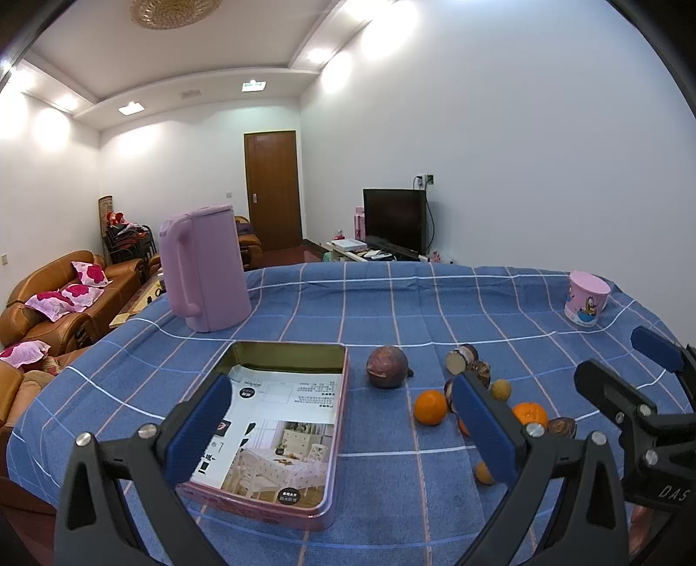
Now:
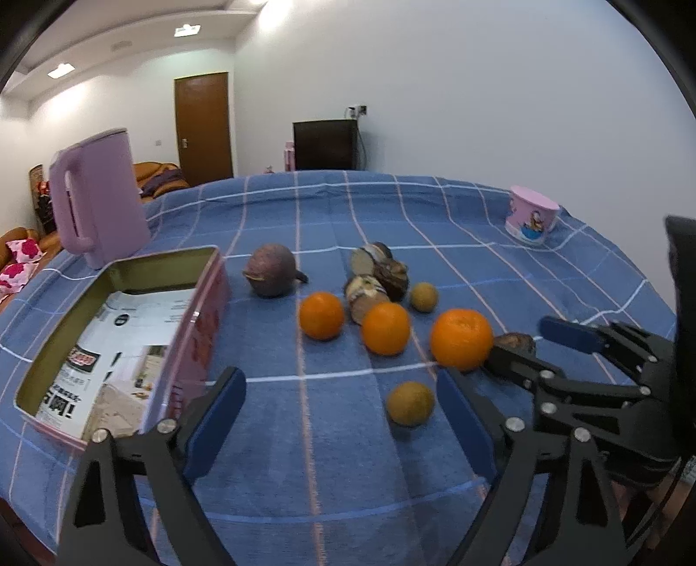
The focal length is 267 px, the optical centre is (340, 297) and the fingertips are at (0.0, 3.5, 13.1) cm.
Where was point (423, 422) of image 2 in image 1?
[497, 481]
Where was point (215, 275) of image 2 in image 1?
[347, 372]
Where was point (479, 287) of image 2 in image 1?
[541, 377]
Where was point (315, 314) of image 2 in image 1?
[428, 407]
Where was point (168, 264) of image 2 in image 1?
[293, 351]
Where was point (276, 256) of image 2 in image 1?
[396, 359]
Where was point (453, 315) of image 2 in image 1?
[522, 409]
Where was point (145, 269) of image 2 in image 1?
[268, 350]
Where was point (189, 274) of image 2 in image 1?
[311, 361]
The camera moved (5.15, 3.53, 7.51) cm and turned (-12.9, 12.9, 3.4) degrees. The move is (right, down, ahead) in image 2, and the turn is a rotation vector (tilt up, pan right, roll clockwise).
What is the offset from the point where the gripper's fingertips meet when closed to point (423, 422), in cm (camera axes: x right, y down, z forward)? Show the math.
Same point in image 1: (497, 481)
Lens distortion: too large to triangulate
Depth by eye ≈ 13.5 cm
Right of the camera ≈ 4.7 cm
Down from the camera ≈ 7.1 cm
From the fingertips = (right, down, depth) − fingertips = (4.7, 7.1, 13.5) − (0.0, 3.5, 13.1) = (4.7, 3.6, 0.4) cm
Is that point where the fingertips would close? no
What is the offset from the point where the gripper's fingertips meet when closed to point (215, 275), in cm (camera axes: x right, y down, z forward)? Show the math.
Same point in image 1: (347, 372)
Lens distortion: too large to triangulate
Depth by eye ≈ 20.4 cm
Right of the camera ≈ -10.4 cm
Down from the camera ≈ -1.8 cm
From the fingertips = (right, down, depth) − fingertips = (-10.4, -1.8, 20.4) − (0.0, 3.5, 13.1) = (-10.4, -5.3, 7.3) cm
Is that point where the fingertips would close? no
